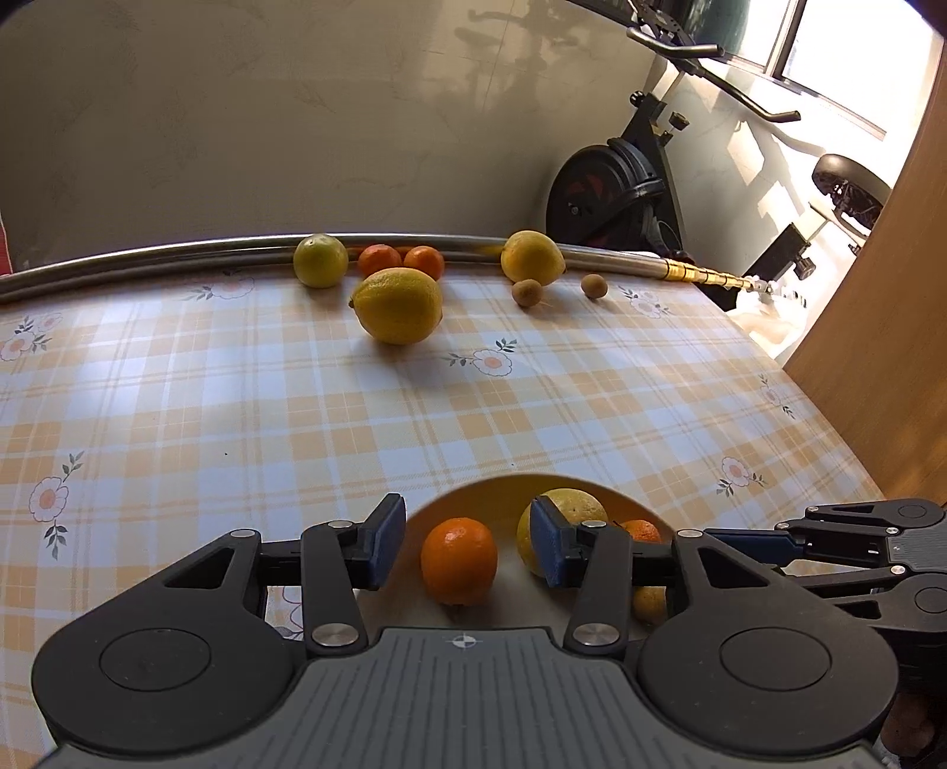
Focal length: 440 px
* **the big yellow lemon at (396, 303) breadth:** 0.056 m.
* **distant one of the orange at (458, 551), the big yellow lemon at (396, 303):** The big yellow lemon.
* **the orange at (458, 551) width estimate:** 0.029 m.
